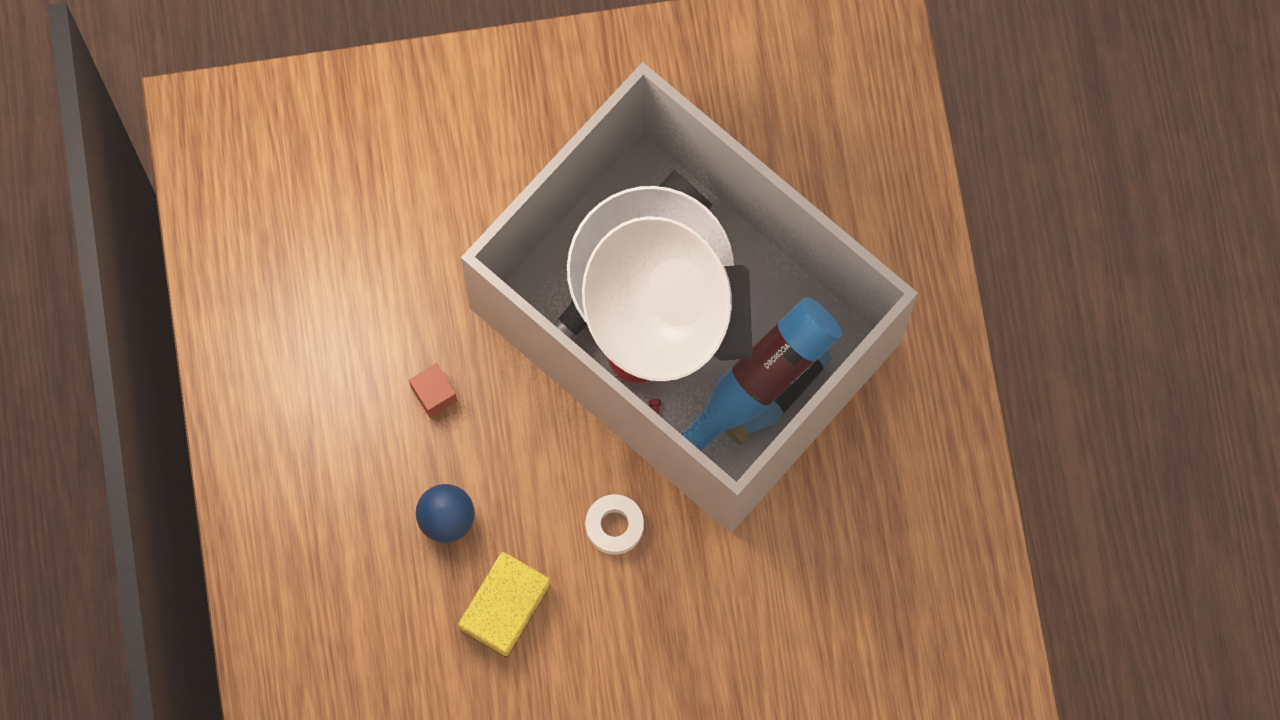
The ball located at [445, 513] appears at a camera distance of 3.8 meters.
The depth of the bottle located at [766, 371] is 3.8 meters.
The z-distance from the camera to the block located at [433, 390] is 3.8 meters.
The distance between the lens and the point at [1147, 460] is 4.7 meters.
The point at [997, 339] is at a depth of 4.7 meters.
